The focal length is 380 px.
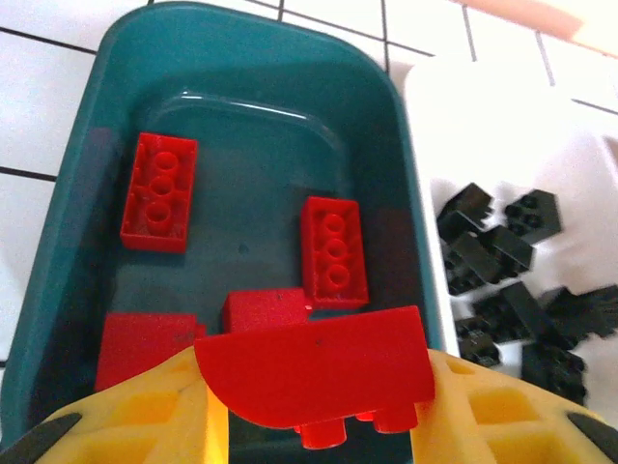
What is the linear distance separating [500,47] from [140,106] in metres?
0.375

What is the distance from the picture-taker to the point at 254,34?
225 millimetres

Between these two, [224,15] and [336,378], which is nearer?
[336,378]

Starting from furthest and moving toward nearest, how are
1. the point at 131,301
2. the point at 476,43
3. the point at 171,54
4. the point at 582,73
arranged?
the point at 582,73
the point at 476,43
the point at 171,54
the point at 131,301

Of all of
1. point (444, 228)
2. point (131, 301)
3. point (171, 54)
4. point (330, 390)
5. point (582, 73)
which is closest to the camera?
point (330, 390)

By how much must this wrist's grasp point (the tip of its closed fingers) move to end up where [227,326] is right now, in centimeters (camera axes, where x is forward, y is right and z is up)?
(9.2, -4.0, -1.1)

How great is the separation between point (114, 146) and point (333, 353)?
18.0 cm

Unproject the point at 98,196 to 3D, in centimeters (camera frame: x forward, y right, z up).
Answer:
(18.3, -10.0, 1.8)

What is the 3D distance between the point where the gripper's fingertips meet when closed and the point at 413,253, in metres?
0.112

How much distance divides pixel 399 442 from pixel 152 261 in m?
0.176

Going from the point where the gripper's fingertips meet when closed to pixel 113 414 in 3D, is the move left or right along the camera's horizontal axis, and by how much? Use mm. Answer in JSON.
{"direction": "left", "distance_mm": 34}

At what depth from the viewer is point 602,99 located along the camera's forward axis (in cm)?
42.3

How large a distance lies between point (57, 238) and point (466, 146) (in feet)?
0.978

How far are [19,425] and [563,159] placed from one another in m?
0.358

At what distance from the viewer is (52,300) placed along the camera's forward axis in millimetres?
141

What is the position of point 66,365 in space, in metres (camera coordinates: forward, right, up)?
(0.154, -0.098, -0.054)

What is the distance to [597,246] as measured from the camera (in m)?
0.265

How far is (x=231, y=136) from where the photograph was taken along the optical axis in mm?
257

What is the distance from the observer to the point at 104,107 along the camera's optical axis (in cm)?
18.0

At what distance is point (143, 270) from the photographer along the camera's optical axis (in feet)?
0.679

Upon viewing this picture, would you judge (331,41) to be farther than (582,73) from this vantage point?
No

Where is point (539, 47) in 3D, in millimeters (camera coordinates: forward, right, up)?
(428, 263, 211)

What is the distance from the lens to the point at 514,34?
425 mm

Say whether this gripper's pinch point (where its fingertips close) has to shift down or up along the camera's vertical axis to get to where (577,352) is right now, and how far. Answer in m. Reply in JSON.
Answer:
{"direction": "down", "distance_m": 0.049}

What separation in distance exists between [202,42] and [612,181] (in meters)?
0.286

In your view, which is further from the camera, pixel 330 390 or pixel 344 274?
pixel 344 274

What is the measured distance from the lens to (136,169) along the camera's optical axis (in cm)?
20.6
